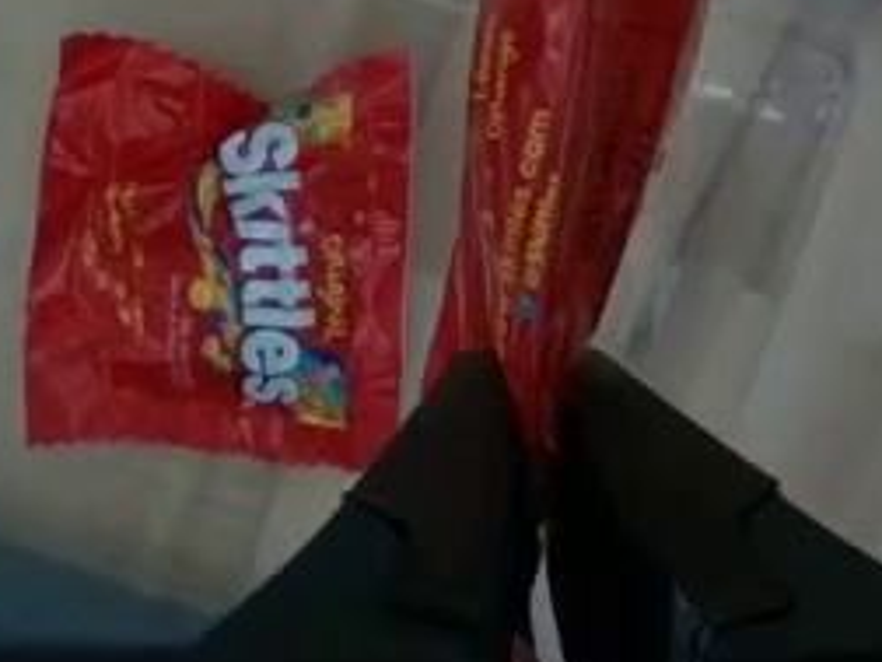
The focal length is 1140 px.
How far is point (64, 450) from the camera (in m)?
0.230
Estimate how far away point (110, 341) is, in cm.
21.3
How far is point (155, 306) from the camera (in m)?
0.209
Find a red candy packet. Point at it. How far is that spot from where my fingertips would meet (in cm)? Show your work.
Where the fingertips would meet: at (508, 404), depth ≈ 11.0 cm
Red candy packet: at (211, 313), depth ≈ 20.8 cm
Ahead = object depth − fingertip depth = 20.8 − 11.0 = 9.8 cm
Right of the fingertips ≈ -4.5 cm
Down from the fingertips ≈ 0.1 cm
Total distance = √(ahead² + right² + down²) = √(9.8² + (-4.5)² + 0.1²) = 10.8 cm
